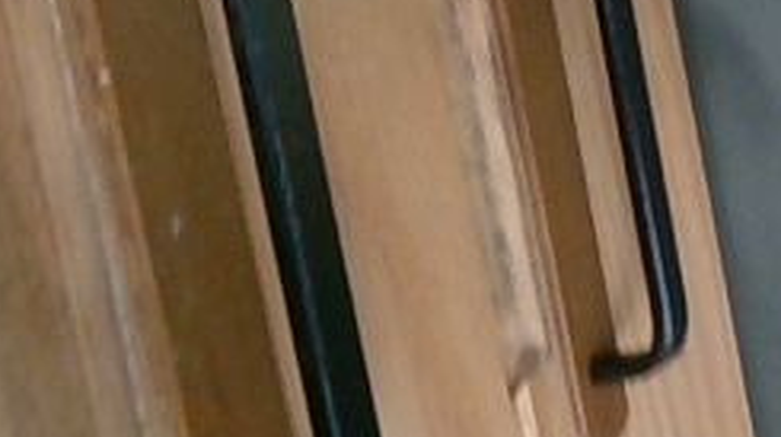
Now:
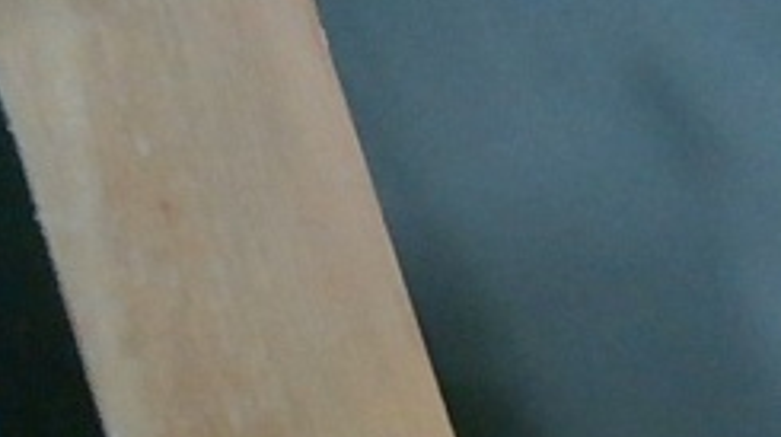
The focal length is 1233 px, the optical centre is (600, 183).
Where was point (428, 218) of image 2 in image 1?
out of view
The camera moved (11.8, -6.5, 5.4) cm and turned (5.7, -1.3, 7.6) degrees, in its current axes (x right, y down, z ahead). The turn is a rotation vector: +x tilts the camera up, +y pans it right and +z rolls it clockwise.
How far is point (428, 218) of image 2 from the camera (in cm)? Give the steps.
In image 1: out of view, so can't triangulate
Estimated depth ≈ 42.4 cm
